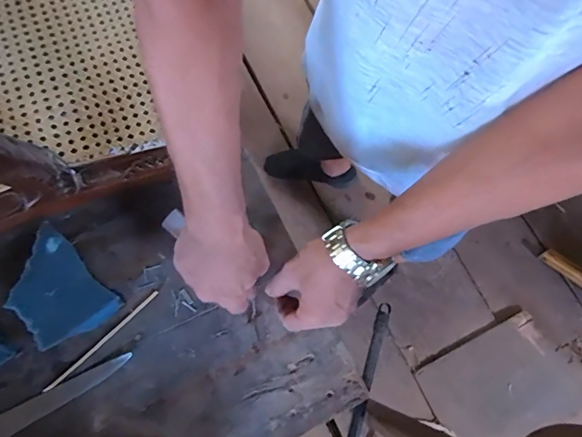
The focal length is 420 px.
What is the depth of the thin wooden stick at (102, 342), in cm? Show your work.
Opposite edges: (44, 392), (158, 290)
Real size ≈ 17.7 cm
Size in pixels = sqrt((158 - 44)^2 + (392 - 290)^2) = 153 px
Distance = focal length * real size / size in pixels = 420 * 17.7 / 153 = 48.6 cm
